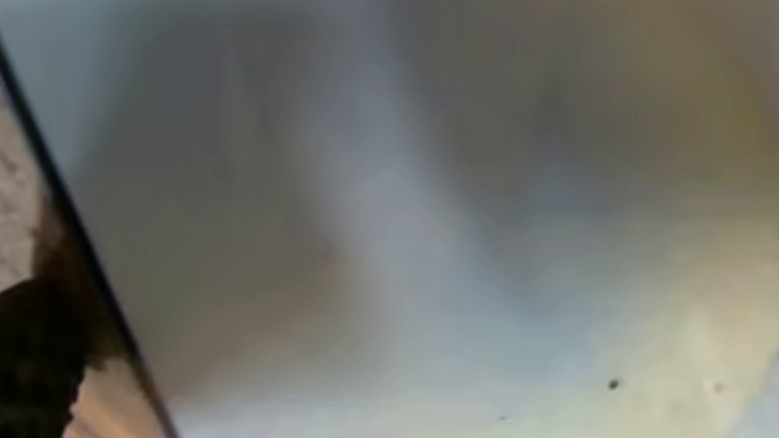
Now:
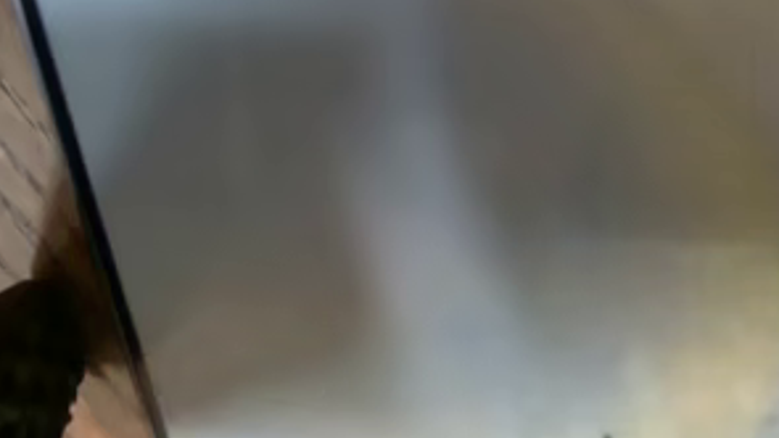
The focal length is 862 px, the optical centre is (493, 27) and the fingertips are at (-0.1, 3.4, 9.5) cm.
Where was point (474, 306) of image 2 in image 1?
[453, 269]
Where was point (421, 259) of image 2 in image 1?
[393, 223]
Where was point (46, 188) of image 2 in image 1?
[20, 168]
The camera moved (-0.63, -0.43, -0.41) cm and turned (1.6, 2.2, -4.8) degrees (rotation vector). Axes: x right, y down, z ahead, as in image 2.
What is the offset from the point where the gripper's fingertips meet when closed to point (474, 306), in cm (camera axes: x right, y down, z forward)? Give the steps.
Same point in image 1: (453, 269)
Lens distortion: small
Corrected for the turn = (453, 269) rotated by (-1.6, -2.2, 4.8) degrees = (398, 290)
Parallax in x = 398 - 474 = -76 px
Pixels from centre = 398 - 493 = -95 px
Depth = (focal length × move right - pixels from centre × move ahead) / parallax = (862 × (-0.63) - (-95) × (-0.41)) / (-76) = (-543.06 - 38.95) / (-76) = -582.01 / (-76) = 7.7 cm
Right of the camera = (x - centre x) × depth / focal length = (474 - 493) × 7.7 / 862 = -0.2 cm
Down from the camera = (y - centre y) × depth / focal length = (306 - 27) × 7.7 / 862 = 2.5 cm
Offset = (right, down, depth) - fingertips = (-0.2, 2.5, 7.7) - (-0.1, 3.4, 9.5) = (-0.1, -0.9, -1.8) cm
Would the fingertips close on that exact spot? maybe
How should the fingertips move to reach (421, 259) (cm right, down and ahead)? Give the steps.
Same point in image 1: (393, 223)
Lens distortion: small
Corrected for the turn = (393, 223) rotated by (-1.6, -2.2, 4.8) degrees = (341, 239)
Parallax in x = 341 - 421 = -80 px
Pixels from centre = 341 - 493 = -152 px
Depth = (focal length × move right - pixels from centre × move ahead) / parallax = (862 × (-0.63) - (-152) × (-0.41)) / (-80) = (-543.06 - 62.32) / (-80) = -605.38 / (-80) = 7.6 cm
Right of the camera = (x - centre x) × depth / focal length = (421 - 493) × 7.6 / 862 = -0.6 cm
Down from the camera = (y - centre y) × depth / focal length = (259 - 27) × 7.6 / 862 = 2.0 cm
Offset = (right, down, depth) - fingertips = (-0.6, 2.0, 7.6) - (-0.1, 3.4, 9.5) = (-0.5, -1.4, -1.9) cm
Would the fingertips close on that exact spot? no
